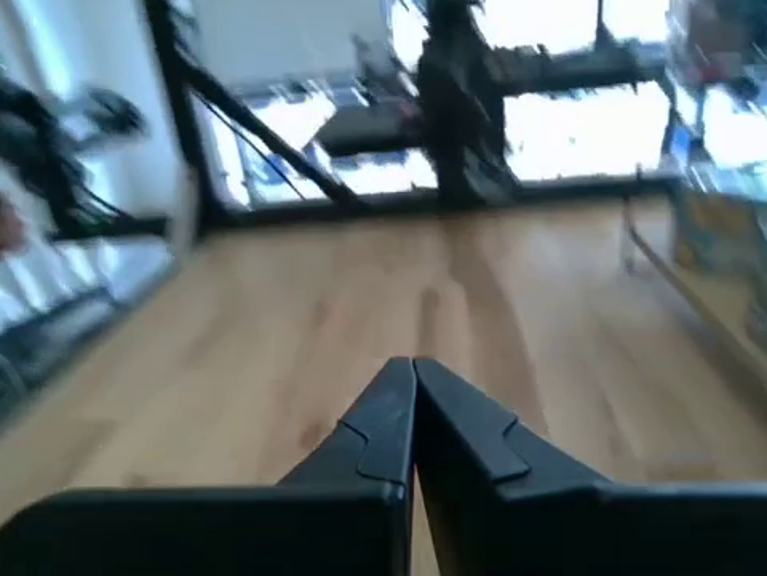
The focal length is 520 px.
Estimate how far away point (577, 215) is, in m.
0.670
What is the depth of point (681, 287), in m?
0.390
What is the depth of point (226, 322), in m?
0.517
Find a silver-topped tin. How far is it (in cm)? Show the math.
Position in the image: (721, 200)
Edges: (743, 169), (748, 271)
Size in pixels = √((748 - 743)² + (271 - 169)²) = 102 px
True size ≈ 7.6 cm
Distance = focal length · true size / size in pixels = 520 · 7.6 / 102 = 38.7 cm
